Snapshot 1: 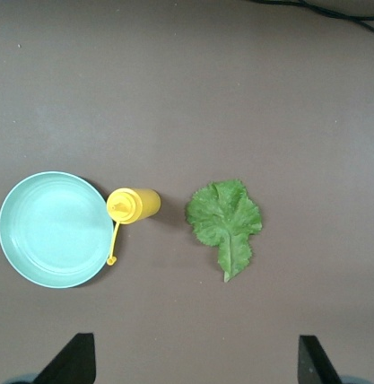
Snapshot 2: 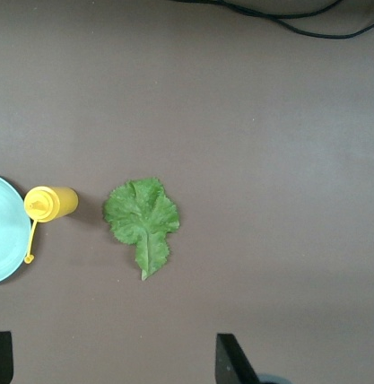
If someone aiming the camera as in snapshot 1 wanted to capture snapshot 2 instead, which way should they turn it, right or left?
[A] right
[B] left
[A]
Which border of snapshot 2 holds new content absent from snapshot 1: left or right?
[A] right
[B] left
[A]
